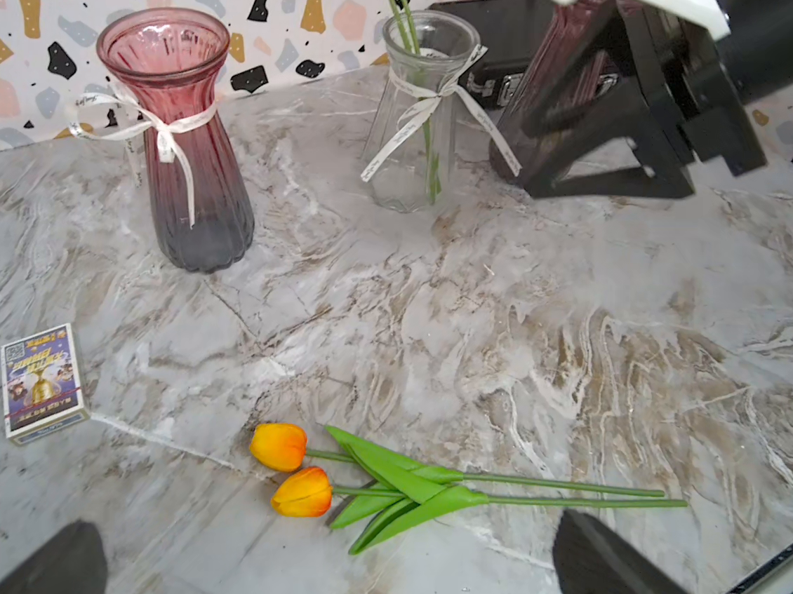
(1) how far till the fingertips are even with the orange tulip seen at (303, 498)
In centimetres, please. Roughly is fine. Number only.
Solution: 18
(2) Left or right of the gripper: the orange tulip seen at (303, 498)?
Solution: left
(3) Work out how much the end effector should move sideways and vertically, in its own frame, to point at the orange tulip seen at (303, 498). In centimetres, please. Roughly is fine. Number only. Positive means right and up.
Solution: [-2, -21]
